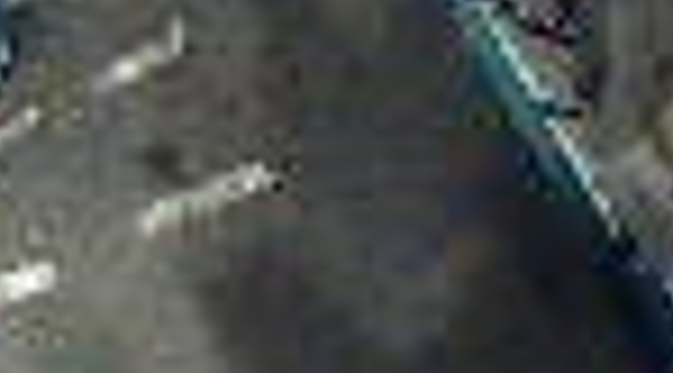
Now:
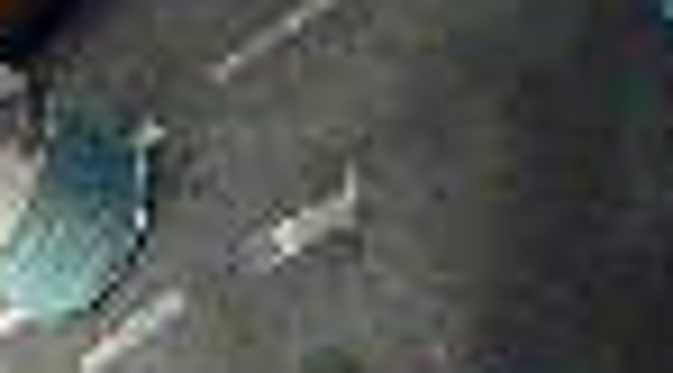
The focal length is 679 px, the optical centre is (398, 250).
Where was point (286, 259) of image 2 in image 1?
[123, 84]
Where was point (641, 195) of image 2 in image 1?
[377, 43]
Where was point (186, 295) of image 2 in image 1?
[38, 112]
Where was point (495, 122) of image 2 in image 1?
out of view
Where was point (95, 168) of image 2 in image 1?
out of view
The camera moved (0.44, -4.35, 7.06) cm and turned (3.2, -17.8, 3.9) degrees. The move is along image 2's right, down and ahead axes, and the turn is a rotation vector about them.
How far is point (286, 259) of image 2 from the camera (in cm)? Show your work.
Same point in image 1: (123, 84)
Lens distortion: too large to triangulate
Depth by eye: about 17.8 cm
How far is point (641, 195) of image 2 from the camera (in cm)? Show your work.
Same point in image 1: (377, 43)
Lens distortion: too large to triangulate
Depth by eye: about 13.4 cm
